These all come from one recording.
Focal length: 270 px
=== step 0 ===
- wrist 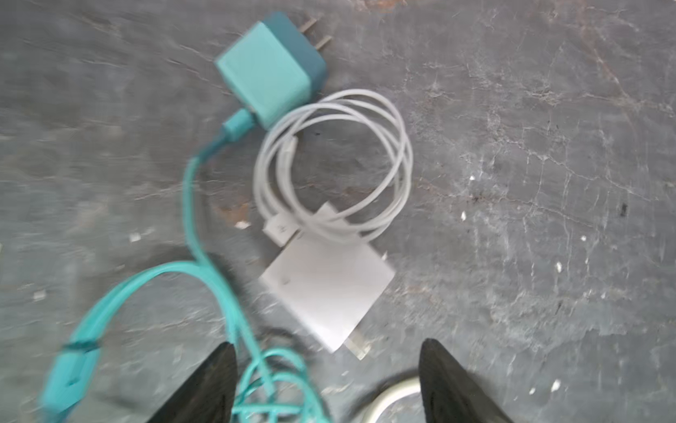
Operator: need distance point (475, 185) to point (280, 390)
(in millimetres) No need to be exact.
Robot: Estimated: 167 mm.
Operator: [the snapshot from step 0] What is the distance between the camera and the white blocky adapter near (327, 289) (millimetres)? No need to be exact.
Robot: Approximately 136 mm.
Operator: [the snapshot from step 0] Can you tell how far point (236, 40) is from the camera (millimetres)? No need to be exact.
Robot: Somewhere near 167 mm.
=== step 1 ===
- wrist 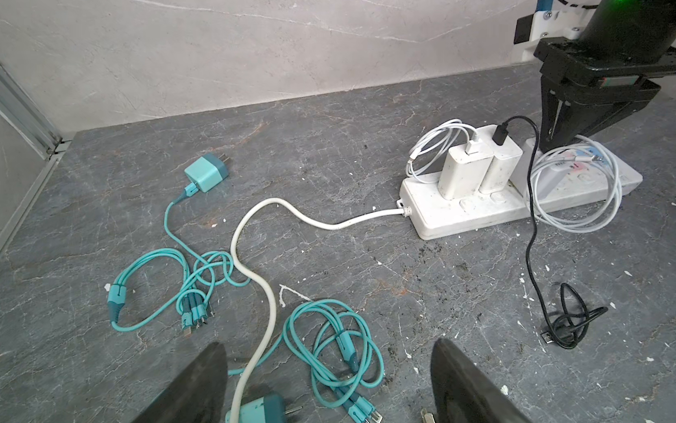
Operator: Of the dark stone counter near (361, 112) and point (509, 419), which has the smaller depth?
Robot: Point (509, 419) is in front.
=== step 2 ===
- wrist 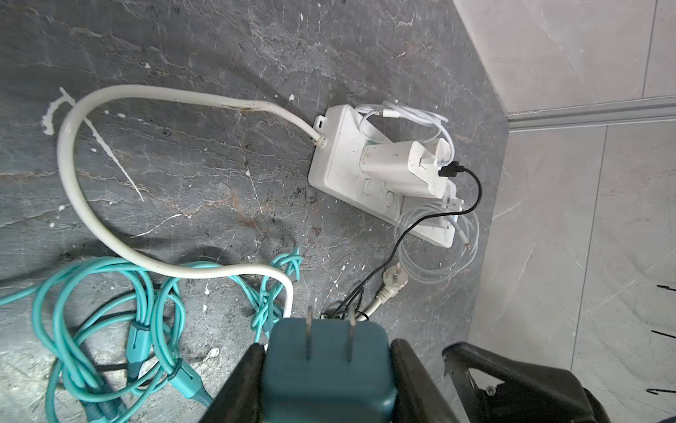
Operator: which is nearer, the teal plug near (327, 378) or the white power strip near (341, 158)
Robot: Going with the teal plug.
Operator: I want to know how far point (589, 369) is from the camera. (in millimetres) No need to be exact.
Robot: I'd estimate 567 mm.
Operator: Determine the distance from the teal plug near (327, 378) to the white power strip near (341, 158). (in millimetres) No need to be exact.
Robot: Around 209 mm, point to point.
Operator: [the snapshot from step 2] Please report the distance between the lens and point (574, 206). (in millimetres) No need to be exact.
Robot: Point (574, 206) sits about 636 mm away.
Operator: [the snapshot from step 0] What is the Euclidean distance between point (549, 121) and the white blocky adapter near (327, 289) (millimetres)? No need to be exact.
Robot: They're about 189 mm apart.
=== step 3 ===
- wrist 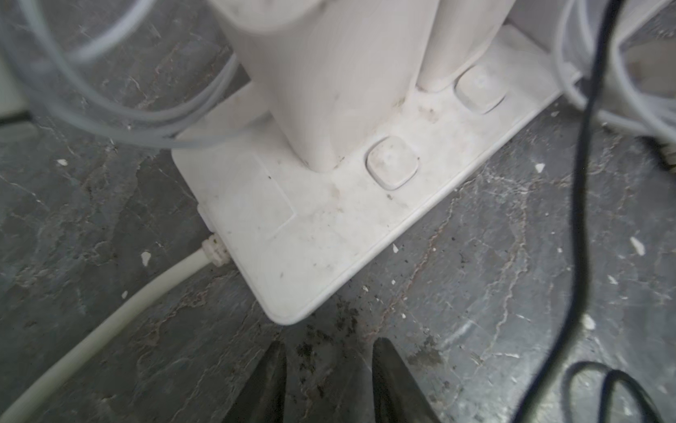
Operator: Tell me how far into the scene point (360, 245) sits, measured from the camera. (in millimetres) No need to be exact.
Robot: Roughly 93 mm.
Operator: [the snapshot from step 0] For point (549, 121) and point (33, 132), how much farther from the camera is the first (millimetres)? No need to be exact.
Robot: 48 mm more distance.
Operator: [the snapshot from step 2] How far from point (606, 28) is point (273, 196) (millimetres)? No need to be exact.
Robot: About 616 mm apart.
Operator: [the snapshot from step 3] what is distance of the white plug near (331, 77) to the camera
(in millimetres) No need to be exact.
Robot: Close to 60 mm.
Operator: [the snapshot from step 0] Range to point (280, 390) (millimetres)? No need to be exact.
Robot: I'd estimate 154 mm.
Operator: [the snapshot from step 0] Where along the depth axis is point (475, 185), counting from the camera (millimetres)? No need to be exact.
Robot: Looks like 182 mm.
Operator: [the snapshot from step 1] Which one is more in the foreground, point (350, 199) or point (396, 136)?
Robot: Closer: point (350, 199)
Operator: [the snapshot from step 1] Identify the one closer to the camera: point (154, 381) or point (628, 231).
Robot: Point (154, 381) is closest.
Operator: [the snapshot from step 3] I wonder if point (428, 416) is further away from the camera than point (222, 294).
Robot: no
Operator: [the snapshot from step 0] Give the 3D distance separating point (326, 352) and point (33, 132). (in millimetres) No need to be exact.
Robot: approx 203 mm
